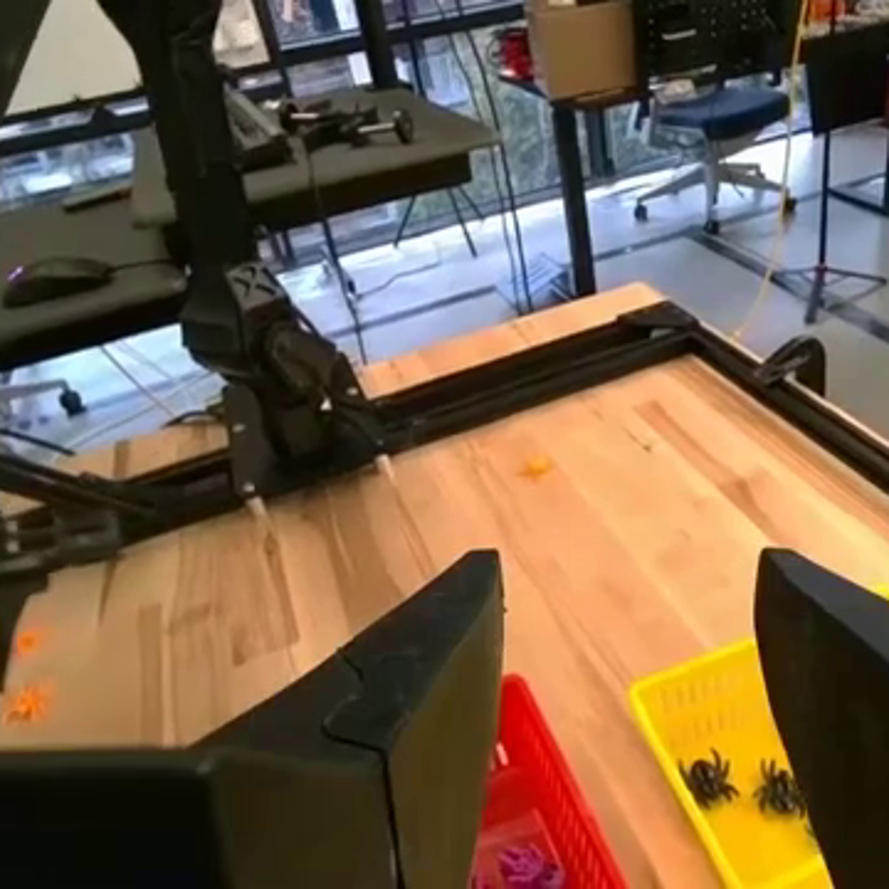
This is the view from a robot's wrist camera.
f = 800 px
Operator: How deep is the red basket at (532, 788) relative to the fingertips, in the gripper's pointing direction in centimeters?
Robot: 21.9 cm
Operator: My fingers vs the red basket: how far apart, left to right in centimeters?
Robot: left: 2.8 cm
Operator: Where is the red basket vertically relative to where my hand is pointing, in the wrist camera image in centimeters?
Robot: down: 24.8 cm
